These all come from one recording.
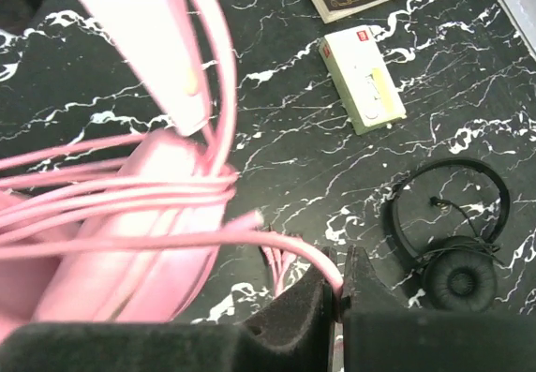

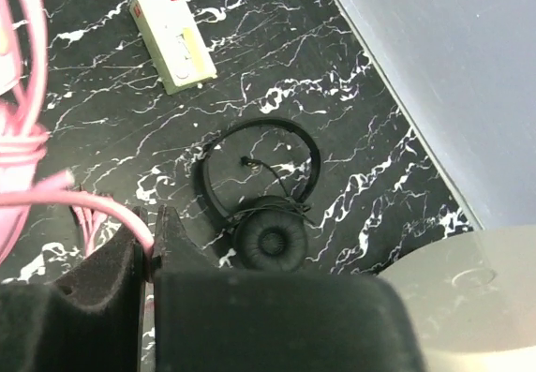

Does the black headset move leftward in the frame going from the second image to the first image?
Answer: no
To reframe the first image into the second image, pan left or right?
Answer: right
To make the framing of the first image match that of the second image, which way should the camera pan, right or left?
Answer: right
